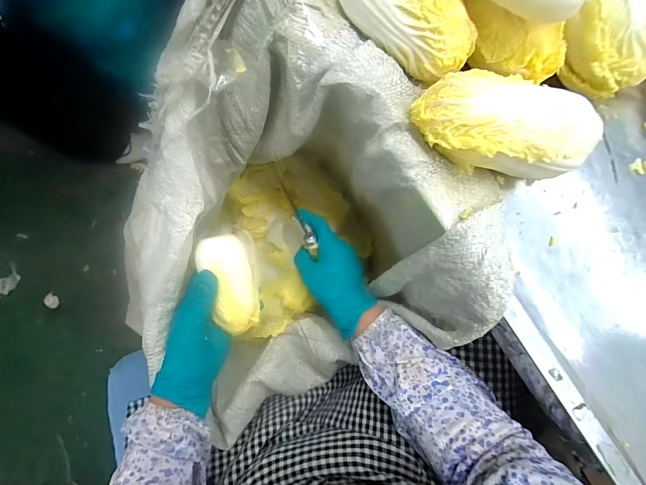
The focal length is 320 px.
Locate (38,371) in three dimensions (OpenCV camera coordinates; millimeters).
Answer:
(-901, 406, 1018)

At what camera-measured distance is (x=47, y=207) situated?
1045 millimetres

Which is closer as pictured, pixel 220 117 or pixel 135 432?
pixel 135 432

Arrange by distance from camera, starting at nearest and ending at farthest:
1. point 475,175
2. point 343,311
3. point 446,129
point 446,129 < point 475,175 < point 343,311

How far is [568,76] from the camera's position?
294 mm

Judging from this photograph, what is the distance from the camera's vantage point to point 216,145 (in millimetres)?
430

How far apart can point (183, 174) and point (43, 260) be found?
1057mm

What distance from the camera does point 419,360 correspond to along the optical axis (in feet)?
1.094

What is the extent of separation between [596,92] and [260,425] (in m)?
0.531

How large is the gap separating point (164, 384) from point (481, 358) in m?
0.346

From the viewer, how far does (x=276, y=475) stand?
0.364m

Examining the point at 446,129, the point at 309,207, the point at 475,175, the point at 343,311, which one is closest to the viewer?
the point at 446,129

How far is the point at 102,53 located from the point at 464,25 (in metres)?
0.826

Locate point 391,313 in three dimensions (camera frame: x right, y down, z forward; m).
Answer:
(0.082, 0.084, 0.381)

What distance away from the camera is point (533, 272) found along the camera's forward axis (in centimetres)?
30.4

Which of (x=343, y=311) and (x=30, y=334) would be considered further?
(x=30, y=334)

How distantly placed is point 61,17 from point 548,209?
90.2 centimetres

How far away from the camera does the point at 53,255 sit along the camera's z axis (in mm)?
1056

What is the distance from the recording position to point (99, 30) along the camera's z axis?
695 mm

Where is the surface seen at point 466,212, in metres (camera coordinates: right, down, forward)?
(0.119, -0.025, 0.266)

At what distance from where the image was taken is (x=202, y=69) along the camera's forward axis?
12.15 inches

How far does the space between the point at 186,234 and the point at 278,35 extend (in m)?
0.211
